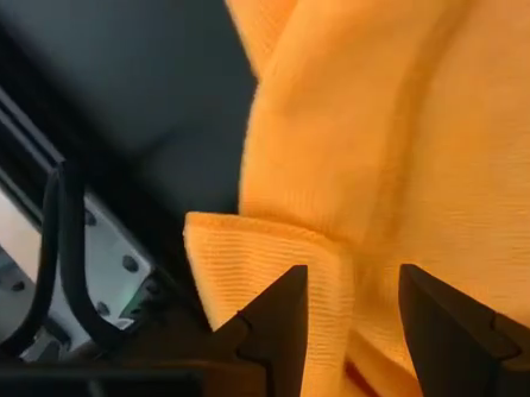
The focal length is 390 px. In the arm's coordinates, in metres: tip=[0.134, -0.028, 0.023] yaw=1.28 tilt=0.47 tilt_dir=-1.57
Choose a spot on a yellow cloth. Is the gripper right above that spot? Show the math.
Yellow cloth: at (472, 147)
Going straight down, the gripper lands at: (373, 258)
Offset right in the picture ≈ 0.022 m
Offset up in the picture ≈ 0.037 m
Picture right, in the arm's axes = (cos(yaw), sin(yaw)) = (cos(1.28), sin(1.28)) = (0.287, 0.958)
Picture up, in the arm's axes = (-sin(yaw), cos(yaw)) = (-0.958, 0.287)
Move = offset right × picture right + offset up × picture up = 0.022 × (0.287, 0.958) + 0.037 × (-0.958, 0.287) = (-0.029, 0.032) m
Target = tip + move = (0.134, -0.028) + (-0.029, 0.032) = (0.105, 0.004) m
Distance to move = √((-0.029)² + 0.032²) = 0.043 m
Lined up (within 0.02 m)? 0.043 ≥ 0.02, so no
